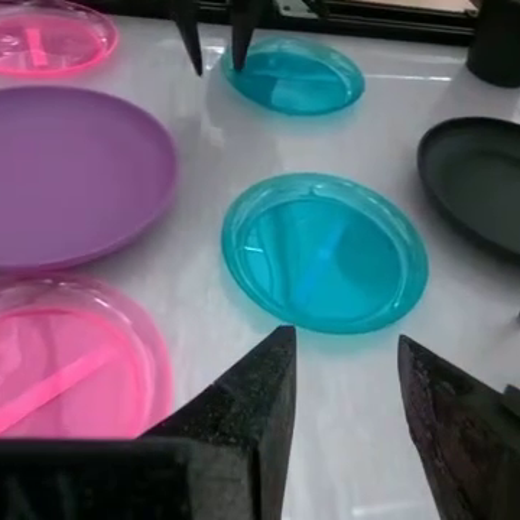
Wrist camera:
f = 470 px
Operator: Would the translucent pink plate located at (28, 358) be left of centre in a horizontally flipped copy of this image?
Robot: No.
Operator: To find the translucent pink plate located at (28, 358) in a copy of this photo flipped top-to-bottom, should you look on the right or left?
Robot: Left.
